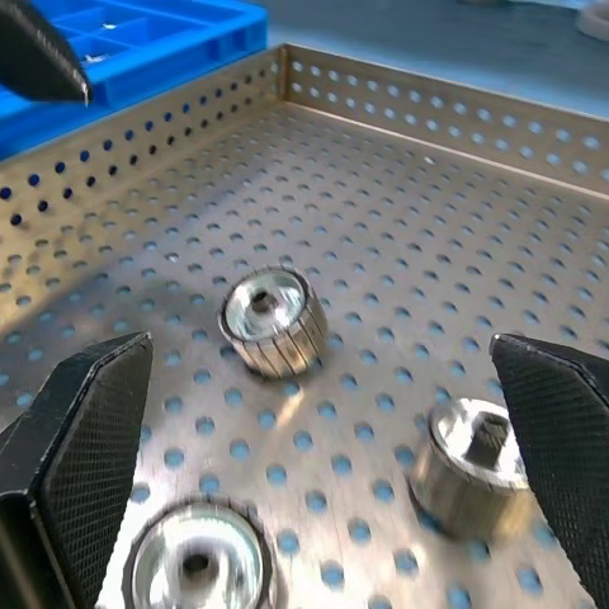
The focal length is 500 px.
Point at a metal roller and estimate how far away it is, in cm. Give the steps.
Location: (270, 314)
Endpoints: (242, 278), (310, 366)
Span in the image = √((310 − 242)² + (366 − 278)²) = 111 px
True span ≈ 4.2 cm
Distance from the camera = focal length × true span ÷ span in the image = 500 × 4.2 ÷ 111 = 18.9 cm
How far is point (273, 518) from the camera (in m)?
0.149
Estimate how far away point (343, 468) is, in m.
0.161
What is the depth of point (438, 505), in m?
0.146
